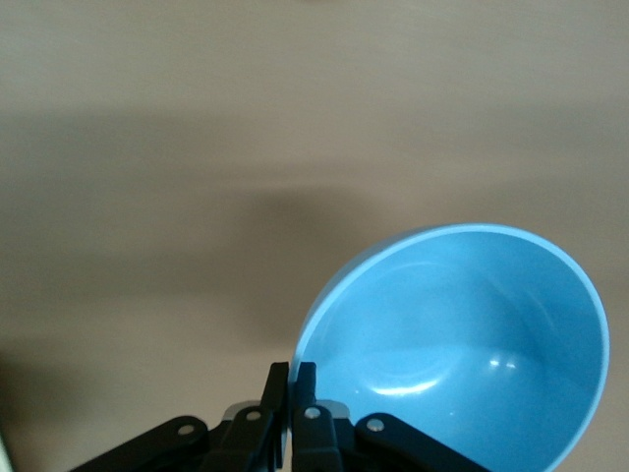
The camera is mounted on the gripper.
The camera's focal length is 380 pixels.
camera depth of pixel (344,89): 0.250 meters.
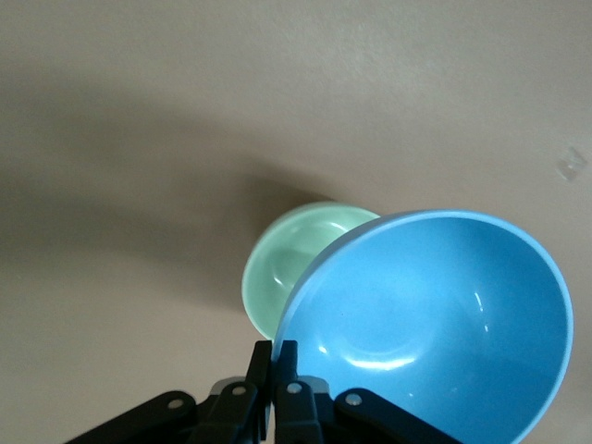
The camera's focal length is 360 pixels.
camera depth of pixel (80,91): 0.248 meters.
